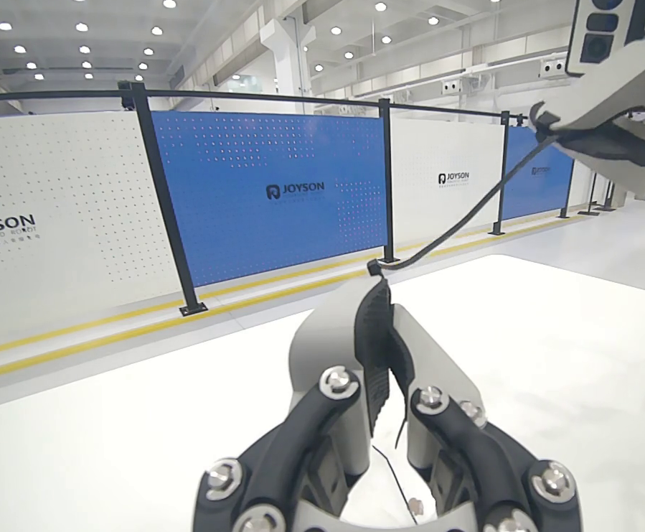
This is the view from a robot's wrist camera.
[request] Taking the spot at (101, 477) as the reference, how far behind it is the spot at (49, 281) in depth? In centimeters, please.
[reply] 153
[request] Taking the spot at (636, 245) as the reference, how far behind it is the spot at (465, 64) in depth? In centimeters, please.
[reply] 269
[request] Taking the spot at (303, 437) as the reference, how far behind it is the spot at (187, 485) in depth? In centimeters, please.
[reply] 18
